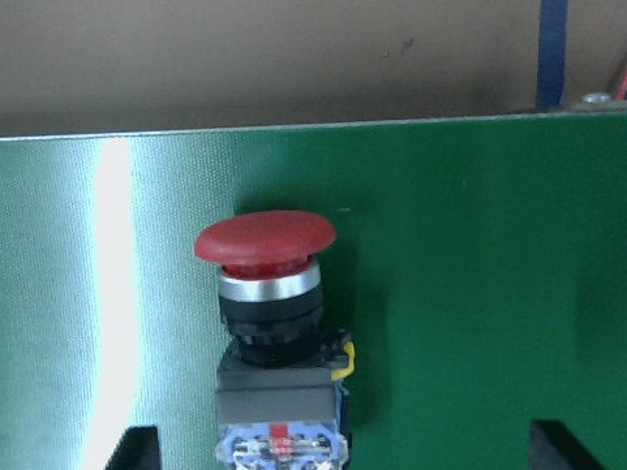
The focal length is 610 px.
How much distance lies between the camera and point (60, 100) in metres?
0.256

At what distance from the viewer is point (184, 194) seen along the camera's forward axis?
187mm

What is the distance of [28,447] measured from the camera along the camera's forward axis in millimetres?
206

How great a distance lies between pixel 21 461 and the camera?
0.207m

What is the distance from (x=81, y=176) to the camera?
0.189 m

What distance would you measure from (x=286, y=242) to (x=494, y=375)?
3.12 inches

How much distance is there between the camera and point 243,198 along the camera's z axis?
0.609 feet

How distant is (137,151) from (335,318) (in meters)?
0.080

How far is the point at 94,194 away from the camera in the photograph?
7.45 inches

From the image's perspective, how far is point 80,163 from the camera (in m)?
0.188

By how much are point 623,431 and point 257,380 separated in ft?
0.372

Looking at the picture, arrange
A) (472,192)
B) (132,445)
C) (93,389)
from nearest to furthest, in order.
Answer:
(132,445), (472,192), (93,389)

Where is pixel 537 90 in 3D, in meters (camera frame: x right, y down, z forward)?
(0.088, -0.057, 0.239)

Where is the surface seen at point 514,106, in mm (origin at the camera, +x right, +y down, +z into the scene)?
(79, -51, 241)

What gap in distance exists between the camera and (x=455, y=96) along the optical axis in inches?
9.54

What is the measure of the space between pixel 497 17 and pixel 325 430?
16.9 cm

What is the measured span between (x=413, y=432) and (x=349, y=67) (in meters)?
0.141

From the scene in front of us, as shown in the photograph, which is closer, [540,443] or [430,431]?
[540,443]

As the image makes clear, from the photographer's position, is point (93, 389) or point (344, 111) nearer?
point (93, 389)

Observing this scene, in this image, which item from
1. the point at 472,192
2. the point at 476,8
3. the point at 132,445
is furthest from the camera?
the point at 476,8

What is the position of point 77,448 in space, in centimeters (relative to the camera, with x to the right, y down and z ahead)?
(-8.0, 7.2, 20.5)

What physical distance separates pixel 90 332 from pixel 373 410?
0.312 ft

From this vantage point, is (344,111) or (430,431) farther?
(344,111)
